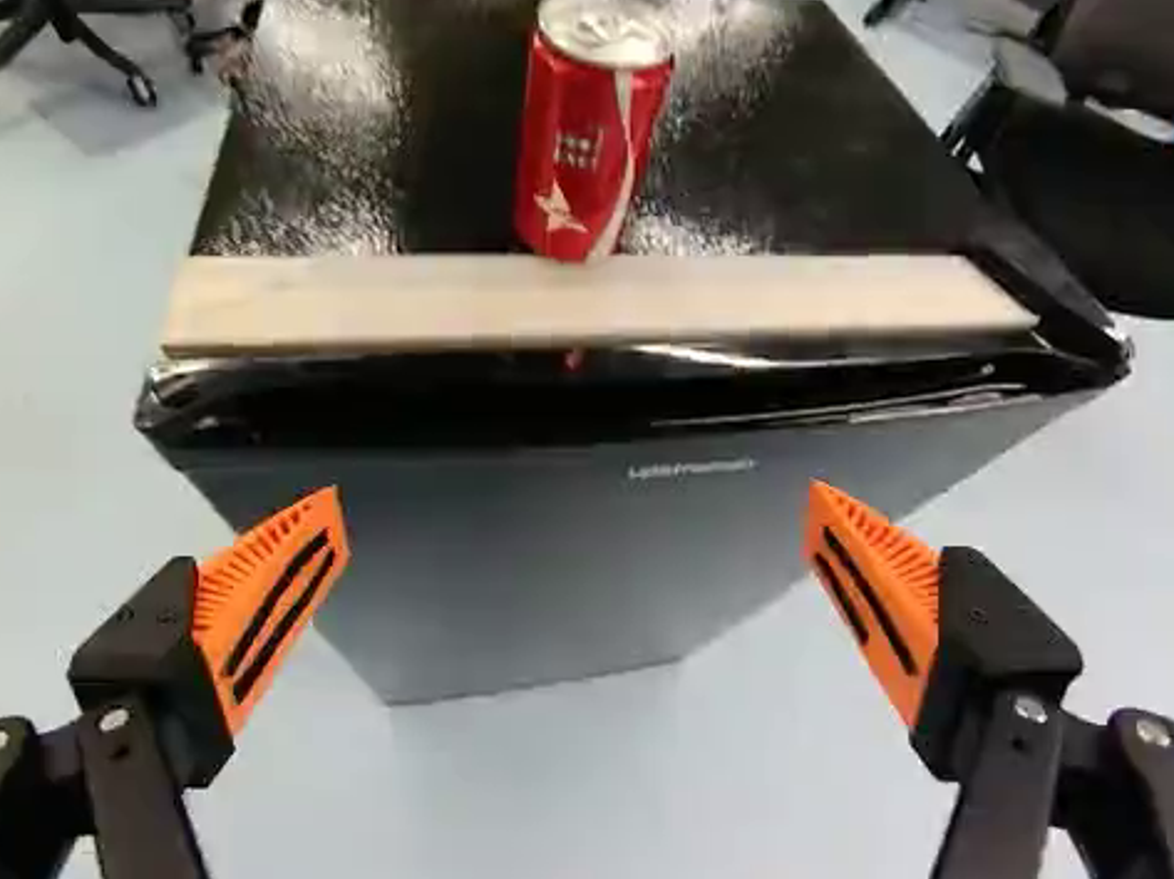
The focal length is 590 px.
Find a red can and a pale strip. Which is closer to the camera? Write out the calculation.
Red can: pixel (589, 152), depth: about 24.5 cm
Pale strip: pixel (825, 301), depth: about 31.1 cm
Compare the depths: 24.5 < 31.1
Closer to the camera: red can
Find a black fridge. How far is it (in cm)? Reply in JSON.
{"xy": [529, 535], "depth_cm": 35.7}
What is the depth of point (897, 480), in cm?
38.6
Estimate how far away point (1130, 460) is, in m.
1.366
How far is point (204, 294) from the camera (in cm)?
25.4
